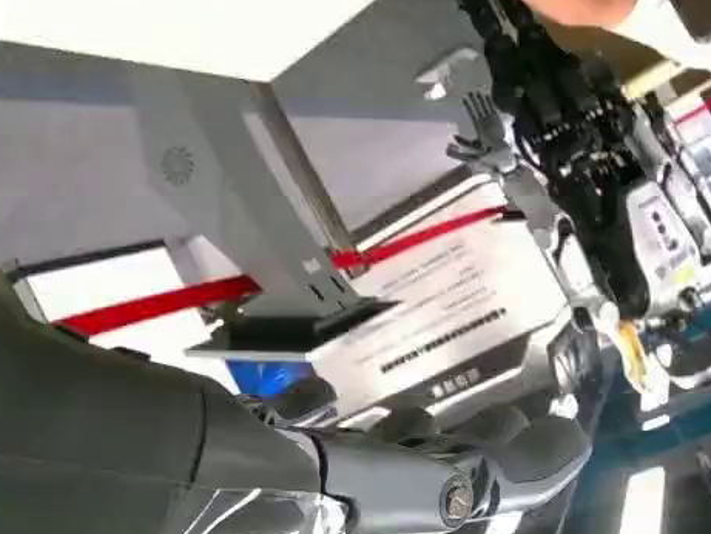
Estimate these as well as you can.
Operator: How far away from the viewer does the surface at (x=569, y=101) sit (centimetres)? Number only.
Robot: 203.5
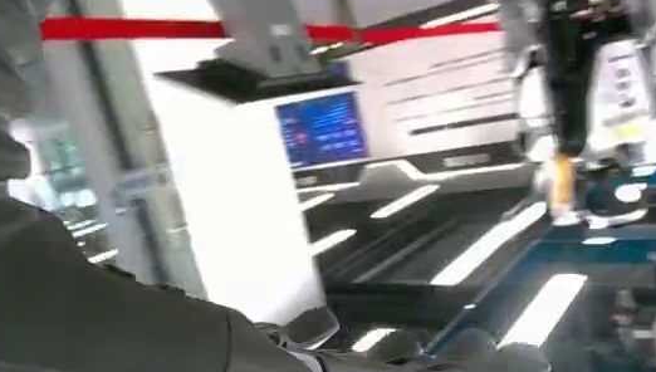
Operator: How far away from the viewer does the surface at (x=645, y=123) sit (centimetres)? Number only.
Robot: 160.6
